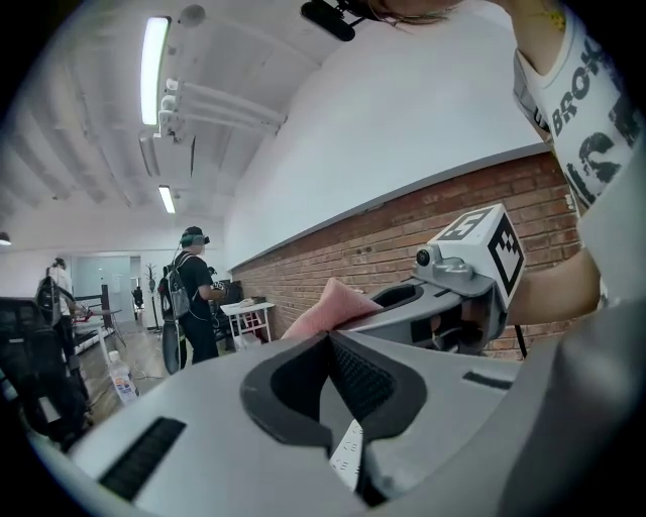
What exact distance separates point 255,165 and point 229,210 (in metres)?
2.07

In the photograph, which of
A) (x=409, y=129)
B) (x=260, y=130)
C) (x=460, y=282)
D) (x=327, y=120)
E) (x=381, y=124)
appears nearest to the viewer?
(x=460, y=282)

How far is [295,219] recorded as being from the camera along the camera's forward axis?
1249mm

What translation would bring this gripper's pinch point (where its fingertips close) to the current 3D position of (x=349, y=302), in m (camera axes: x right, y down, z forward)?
(0.014, -0.017, 0.006)

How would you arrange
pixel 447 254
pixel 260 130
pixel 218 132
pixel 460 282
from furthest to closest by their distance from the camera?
pixel 218 132
pixel 260 130
pixel 447 254
pixel 460 282

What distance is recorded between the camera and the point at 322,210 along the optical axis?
1.00 m

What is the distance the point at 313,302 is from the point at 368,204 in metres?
0.95

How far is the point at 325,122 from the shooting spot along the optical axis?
94.6cm

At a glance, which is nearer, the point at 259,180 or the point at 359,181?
the point at 359,181

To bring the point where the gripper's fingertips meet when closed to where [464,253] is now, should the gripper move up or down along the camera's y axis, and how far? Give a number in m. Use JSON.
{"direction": "up", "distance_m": 0.055}

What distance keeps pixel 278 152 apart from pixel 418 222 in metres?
1.66

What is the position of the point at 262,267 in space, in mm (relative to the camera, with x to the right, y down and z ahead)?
(-896, 163, 2210)

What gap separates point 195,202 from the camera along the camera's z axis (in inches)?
128.90

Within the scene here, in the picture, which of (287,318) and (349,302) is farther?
(287,318)

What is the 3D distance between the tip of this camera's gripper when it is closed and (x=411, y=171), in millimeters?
739

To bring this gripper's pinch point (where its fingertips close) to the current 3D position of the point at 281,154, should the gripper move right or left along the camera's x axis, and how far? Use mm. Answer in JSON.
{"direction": "left", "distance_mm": 461}

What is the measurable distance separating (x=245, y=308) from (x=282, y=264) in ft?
2.71

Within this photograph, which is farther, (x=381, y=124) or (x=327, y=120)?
(x=327, y=120)

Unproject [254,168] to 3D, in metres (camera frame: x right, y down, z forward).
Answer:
(-1.093, -1.433, 2.155)

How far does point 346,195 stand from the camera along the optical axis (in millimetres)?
842

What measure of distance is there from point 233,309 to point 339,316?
219.0 cm

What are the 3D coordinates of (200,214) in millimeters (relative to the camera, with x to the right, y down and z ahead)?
(-3793, -1301, 3919)

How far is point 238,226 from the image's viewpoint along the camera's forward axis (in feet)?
9.08

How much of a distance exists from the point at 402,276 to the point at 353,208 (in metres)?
0.46

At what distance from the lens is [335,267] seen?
112.7 centimetres

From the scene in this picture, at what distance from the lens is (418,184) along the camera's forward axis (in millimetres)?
579

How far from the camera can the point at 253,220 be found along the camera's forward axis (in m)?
2.07
